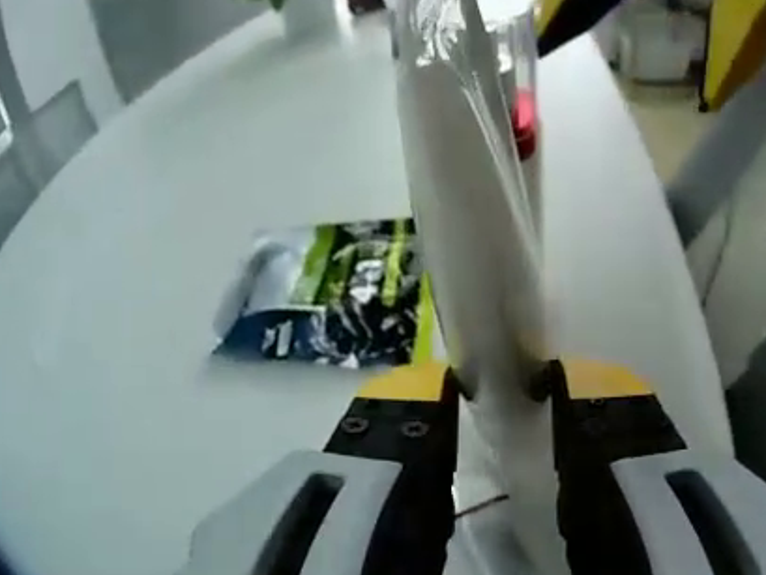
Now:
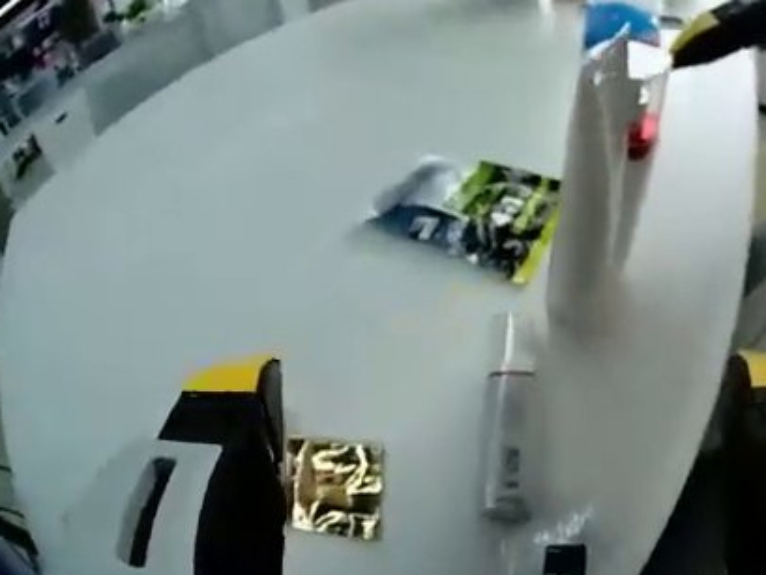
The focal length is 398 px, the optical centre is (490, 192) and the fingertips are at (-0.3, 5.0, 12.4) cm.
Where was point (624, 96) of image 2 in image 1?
[480, 57]
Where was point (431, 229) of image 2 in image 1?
[288, 339]
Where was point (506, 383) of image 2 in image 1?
[470, 525]
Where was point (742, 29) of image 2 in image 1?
out of view
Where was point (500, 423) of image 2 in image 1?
out of view
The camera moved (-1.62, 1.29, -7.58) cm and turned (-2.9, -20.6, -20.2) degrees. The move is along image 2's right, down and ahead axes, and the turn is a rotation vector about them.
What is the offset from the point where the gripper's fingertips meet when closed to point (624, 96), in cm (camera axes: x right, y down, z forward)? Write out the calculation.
Same point in image 1: (480, 57)
Lens distortion: too large to triangulate
Depth ≈ 15.7 cm
Right of the camera ≈ 5.6 cm
Down from the camera ≈ -4.0 cm
From the fingertips = (right, down, depth) - fingertips = (5.6, -4.0, 15.7) - (-0.3, 5.0, 12.4) = (5.9, -9.0, 3.3) cm
Between the fingers? no
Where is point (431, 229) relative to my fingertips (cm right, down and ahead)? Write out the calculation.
Same point in image 1: (288, 339)
Lens distortion: too large to triangulate
Depth ≈ 32.2 cm
Right of the camera = (x - centre x) · depth / focal length = (431 - 490) · 32.2 / 398 = -4.8 cm
Down from the camera = (y - centre y) · depth / focal length = (229 - 192) · 32.2 / 398 = 3.0 cm
From the fingertips = (right, down, depth) - fingertips = (-4.8, 3.0, 32.2) - (-0.3, 5.0, 12.4) = (-4.5, -2.0, 19.8) cm
Between the fingers? no
